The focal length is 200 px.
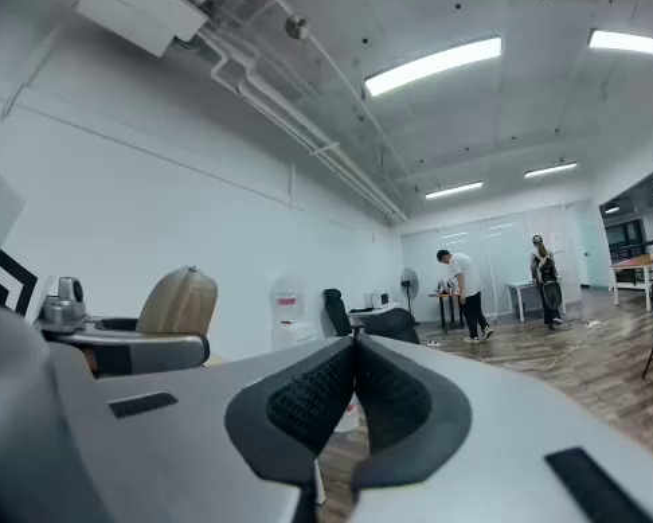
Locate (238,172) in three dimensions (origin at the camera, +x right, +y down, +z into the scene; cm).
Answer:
(-93.1, -89.2, 194.3)

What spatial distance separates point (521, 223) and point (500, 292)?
1.862m

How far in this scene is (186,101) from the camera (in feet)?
4.647

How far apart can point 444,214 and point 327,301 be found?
4.512 meters

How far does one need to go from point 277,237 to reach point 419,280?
456.2cm

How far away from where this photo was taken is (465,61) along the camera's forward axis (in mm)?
1110

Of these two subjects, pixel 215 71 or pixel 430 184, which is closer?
pixel 215 71

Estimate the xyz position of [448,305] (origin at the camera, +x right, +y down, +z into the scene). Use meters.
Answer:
(2.991, 1.180, 4.599)

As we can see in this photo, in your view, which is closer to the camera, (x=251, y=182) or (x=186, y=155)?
(x=186, y=155)

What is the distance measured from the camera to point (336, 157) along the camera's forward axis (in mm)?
2757

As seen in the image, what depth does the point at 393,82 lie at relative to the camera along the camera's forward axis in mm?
1480

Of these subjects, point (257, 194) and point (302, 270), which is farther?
point (302, 270)

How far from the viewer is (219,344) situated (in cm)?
161.4

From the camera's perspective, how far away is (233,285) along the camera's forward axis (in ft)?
5.940

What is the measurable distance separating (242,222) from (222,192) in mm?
343

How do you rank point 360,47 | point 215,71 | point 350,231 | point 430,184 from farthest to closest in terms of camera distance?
point 430,184 > point 350,231 > point 360,47 > point 215,71

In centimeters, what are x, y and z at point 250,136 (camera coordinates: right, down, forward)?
(-92.6, -143.1, 209.4)

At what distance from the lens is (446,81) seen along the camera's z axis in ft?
6.995

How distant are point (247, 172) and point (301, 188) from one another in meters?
0.917

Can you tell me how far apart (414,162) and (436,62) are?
355.4cm

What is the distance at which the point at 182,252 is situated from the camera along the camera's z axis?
1.449m

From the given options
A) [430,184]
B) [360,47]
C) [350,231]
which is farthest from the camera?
[430,184]

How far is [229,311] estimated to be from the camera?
1738mm
